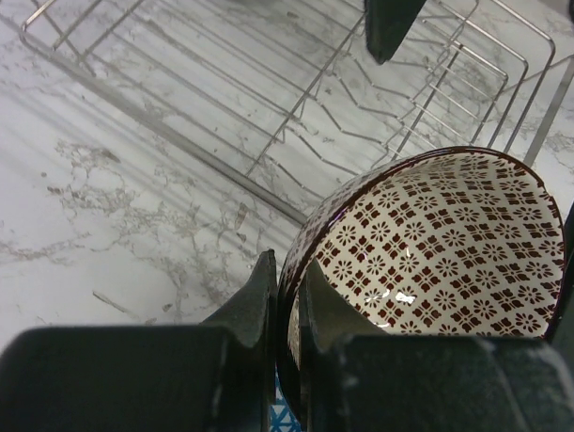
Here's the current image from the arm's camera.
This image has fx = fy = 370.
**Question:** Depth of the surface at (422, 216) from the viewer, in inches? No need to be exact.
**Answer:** 7 inches

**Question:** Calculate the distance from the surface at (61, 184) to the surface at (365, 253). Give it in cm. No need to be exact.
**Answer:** 30 centimeters

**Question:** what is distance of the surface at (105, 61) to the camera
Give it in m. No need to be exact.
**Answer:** 0.37 meters

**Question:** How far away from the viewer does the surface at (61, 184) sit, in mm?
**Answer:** 343 millimeters

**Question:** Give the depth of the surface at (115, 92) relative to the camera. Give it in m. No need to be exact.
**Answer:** 0.36 meters

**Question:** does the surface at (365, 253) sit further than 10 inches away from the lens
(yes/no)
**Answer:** no

